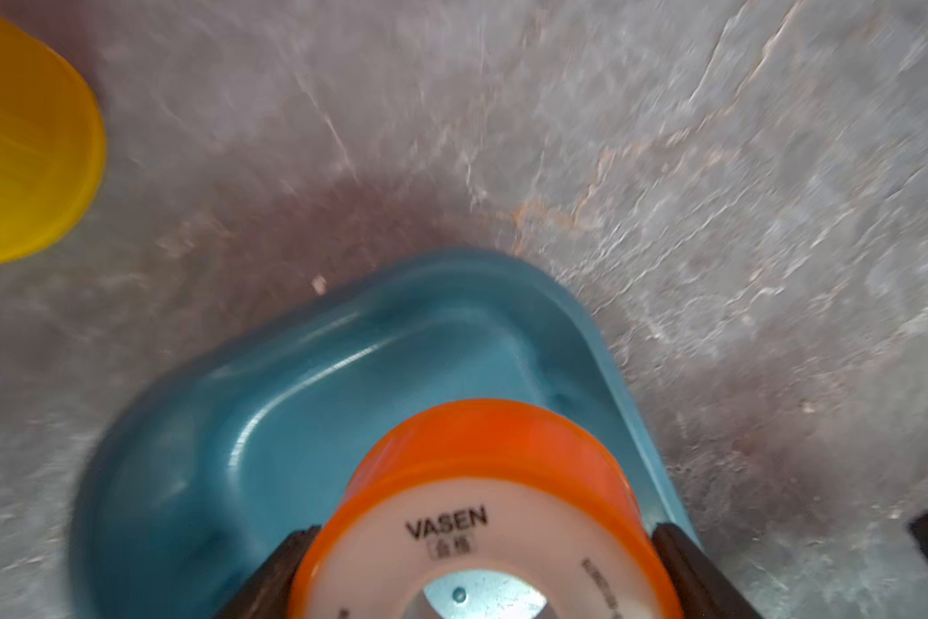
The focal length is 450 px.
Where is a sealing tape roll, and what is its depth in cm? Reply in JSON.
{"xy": [484, 486], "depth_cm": 6.8}
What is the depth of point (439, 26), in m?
0.206
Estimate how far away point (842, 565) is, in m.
0.209
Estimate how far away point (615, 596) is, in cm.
7.0
